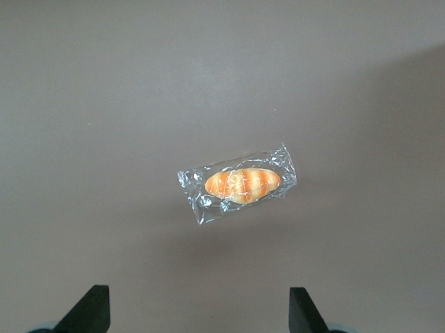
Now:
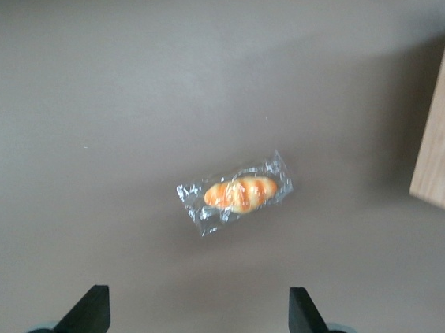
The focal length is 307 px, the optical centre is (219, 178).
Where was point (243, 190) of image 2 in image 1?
[245, 180]
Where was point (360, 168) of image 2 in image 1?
[367, 167]
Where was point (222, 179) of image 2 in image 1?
[225, 168]
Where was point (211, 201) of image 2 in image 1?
[211, 189]
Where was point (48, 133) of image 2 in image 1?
[53, 107]
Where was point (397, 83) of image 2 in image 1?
[409, 82]
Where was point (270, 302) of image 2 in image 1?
[265, 302]
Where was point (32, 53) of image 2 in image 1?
[46, 26]
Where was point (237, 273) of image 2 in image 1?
[233, 268]
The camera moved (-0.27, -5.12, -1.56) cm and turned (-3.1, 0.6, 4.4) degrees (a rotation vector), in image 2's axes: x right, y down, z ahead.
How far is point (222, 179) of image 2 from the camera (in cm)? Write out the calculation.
In image 1: (225, 168)
Lens distortion: small
With the camera's turn undone = (225, 168) rotated by (3.1, -0.6, -4.4) degrees = (220, 151)
Disparity in y = 151 - 179 = -28 px
Pixels from centre = 151 - 178 = -27 px
Depth = (focal length * move down - pixels from centre * move ahead) / disparity = (307 * (-5.12) - (-27) * (-1.56)) / (-28) = (-1571.84 - 42.12) / (-28) = -1613.96 / (-28) = 57.6 cm
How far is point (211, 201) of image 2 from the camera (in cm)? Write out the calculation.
In image 1: (211, 189)
Lens distortion: small
With the camera's turn undone = (211, 189) rotated by (3.1, -0.6, -4.4) degrees = (208, 173)
Disparity in y = 173 - 201 = -28 px
Pixels from centre = 173 - 178 = -5 px
Depth = (focal length * move down - pixels from centre * move ahead) / disparity = (307 * (-5.12) - (-5) * (-1.56)) / (-28) = (-1571.84 - 7.8) / (-28) = -1579.64 / (-28) = 56.4 cm
